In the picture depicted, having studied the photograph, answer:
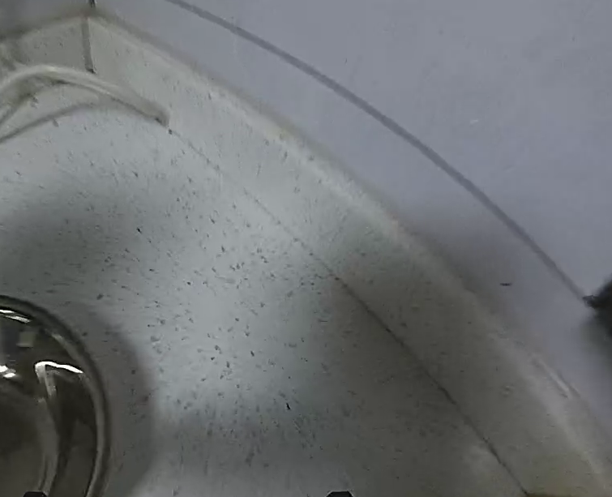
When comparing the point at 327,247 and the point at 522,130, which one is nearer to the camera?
the point at 522,130

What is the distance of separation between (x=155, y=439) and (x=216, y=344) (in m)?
0.056

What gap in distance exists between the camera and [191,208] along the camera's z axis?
0.941 feet

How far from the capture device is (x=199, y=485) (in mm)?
184

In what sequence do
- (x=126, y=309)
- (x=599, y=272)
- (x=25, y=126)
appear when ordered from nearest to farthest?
(x=599, y=272), (x=126, y=309), (x=25, y=126)

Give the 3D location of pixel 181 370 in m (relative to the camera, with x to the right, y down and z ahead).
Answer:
(-0.057, 0.056, 0.218)

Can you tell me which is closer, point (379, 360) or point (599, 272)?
point (599, 272)

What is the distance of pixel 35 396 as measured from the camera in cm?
18.4

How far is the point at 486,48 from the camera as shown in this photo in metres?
0.168

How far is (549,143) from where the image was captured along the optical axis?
166 mm

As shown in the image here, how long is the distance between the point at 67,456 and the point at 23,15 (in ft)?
1.063

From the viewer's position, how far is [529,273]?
0.193 m

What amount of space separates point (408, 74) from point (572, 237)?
9.1 cm

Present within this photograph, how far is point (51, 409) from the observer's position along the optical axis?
182 millimetres

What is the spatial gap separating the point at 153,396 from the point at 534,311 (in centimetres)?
17.2

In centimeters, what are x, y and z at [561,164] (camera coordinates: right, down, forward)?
(9.5, -3.6, 16.6)

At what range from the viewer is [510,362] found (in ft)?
0.693

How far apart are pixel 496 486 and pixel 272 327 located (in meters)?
0.140

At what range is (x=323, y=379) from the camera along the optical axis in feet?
0.759

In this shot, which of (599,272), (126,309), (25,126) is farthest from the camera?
(25,126)

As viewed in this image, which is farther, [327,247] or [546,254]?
[327,247]

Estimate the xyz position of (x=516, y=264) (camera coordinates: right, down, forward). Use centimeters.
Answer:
(8.9, 0.2, 19.7)

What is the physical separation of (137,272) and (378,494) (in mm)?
163
